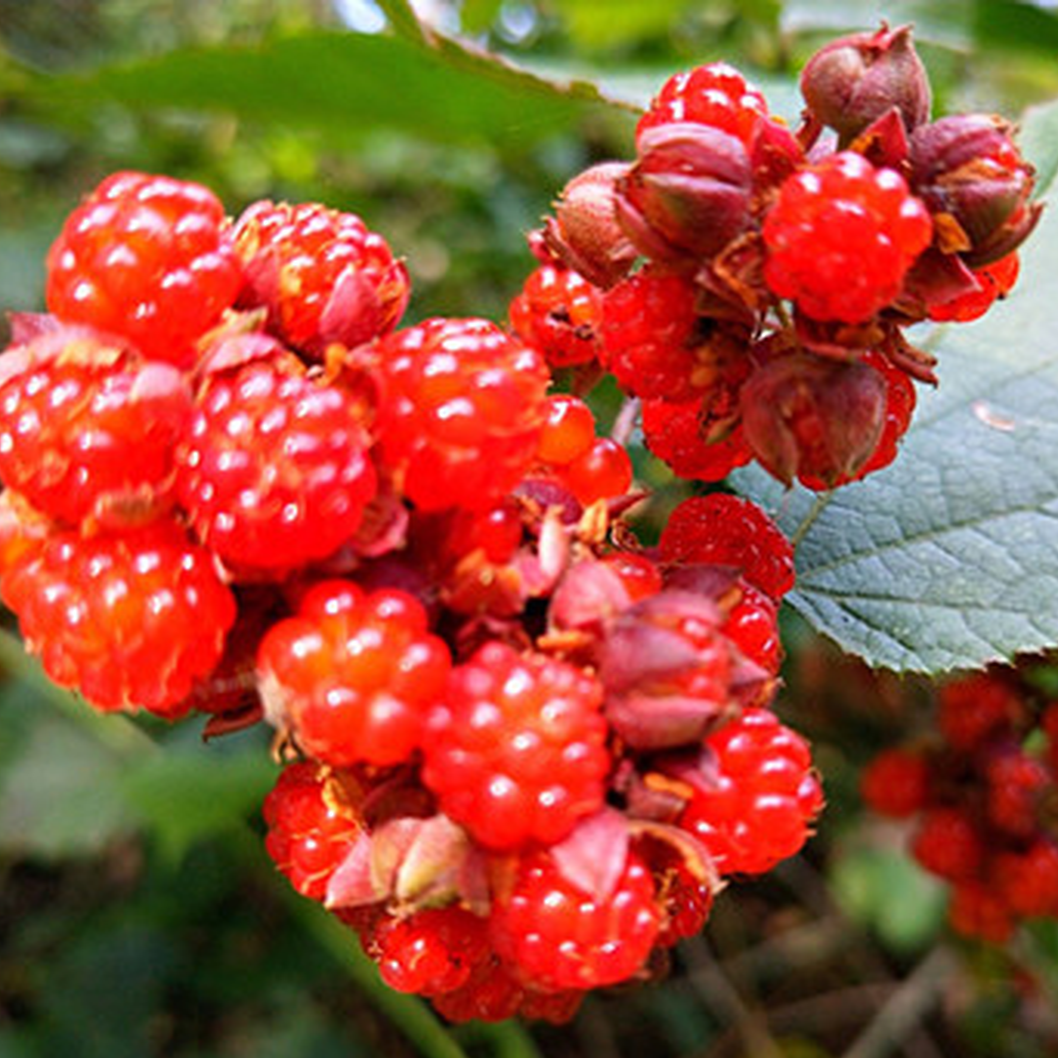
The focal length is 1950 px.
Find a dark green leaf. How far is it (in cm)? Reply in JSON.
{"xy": [1034, 412], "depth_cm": 14.5}
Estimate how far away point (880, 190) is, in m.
0.110
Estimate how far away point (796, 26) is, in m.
0.221
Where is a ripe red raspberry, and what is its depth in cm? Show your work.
Location: (122, 614)
Endpoints: (1, 589), (227, 635)
Size in pixels = √((227 − 1)² + (635 − 589)²) = 231 px
Physical size ≈ 1.3 cm
Distance from the camera = focal length × physical size / size in pixels = 1950 × 1.3 / 231 = 11.0 cm
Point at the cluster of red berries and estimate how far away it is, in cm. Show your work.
Location: (388, 595)
Endpoints: (54, 279), (709, 892)
Size in pixels = √((709 − 54)² + (892 − 279)²) = 897 px
Physical size ≈ 5.0 cm
Distance from the camera = focal length × physical size / size in pixels = 1950 × 5.0 / 897 = 10.9 cm
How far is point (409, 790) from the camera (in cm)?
11.0
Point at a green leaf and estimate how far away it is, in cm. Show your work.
Location: (341, 88)
Endpoints: (38, 81), (601, 100)
Size in pixels = √((601 − 38)² + (100 − 81)²) = 563 px
Physical size ≈ 5.8 cm
Distance from the camera = focal length × physical size / size in pixels = 1950 × 5.8 / 563 = 20.1 cm
